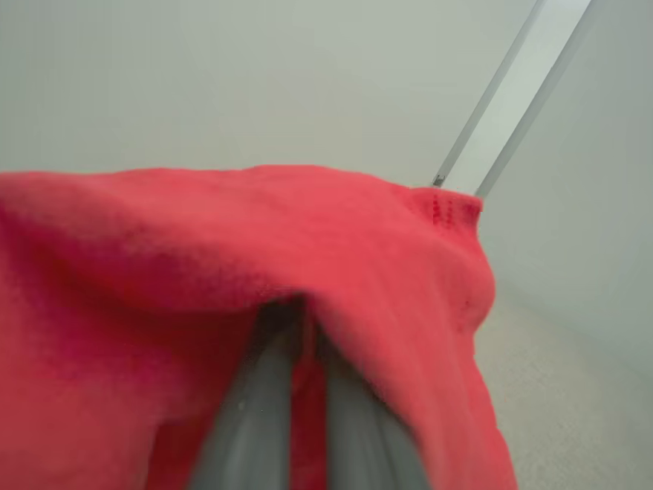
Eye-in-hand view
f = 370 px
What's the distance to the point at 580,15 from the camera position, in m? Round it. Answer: 0.74m or so.
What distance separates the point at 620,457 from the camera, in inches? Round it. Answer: Roughly 17in.
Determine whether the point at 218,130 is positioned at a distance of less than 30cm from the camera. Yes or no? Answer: no
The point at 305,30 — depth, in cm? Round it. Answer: Roughly 58cm from the viewpoint.
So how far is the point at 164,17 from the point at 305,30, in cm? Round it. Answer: About 23cm.
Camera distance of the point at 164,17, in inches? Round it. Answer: 17in from the camera.
